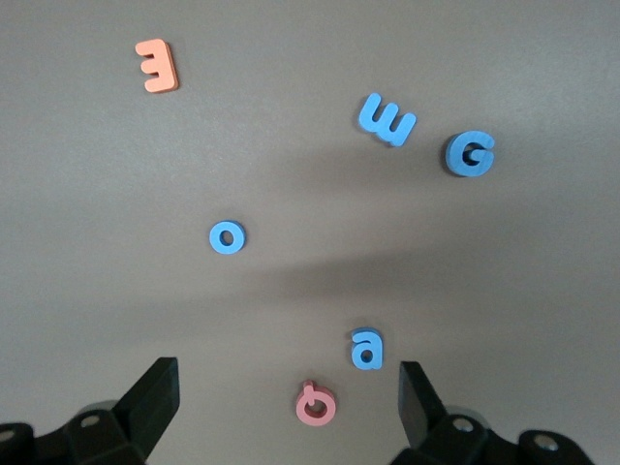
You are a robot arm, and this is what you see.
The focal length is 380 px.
What is the true 3D distance from point (295,82) to point (414,400), in mm? Tell me briefly.
Answer:
Looks like 211 millimetres.
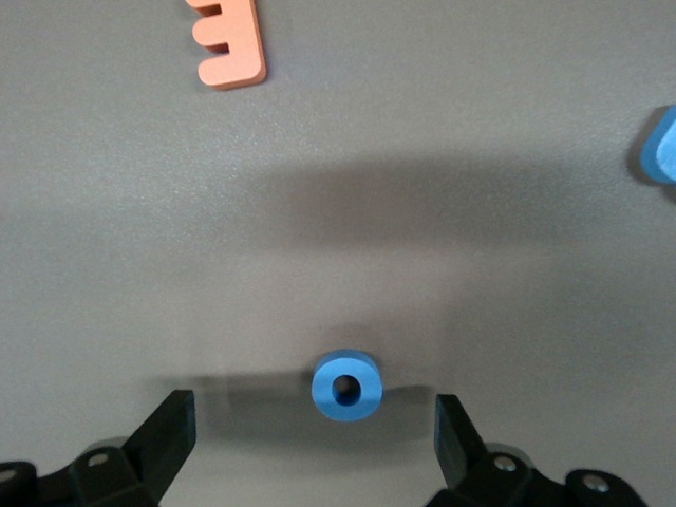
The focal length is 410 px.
What is the true 3D distance from point (509,54) to point (151,148), in mm? Tell me briefly.
Answer:
Looks like 122 millimetres.
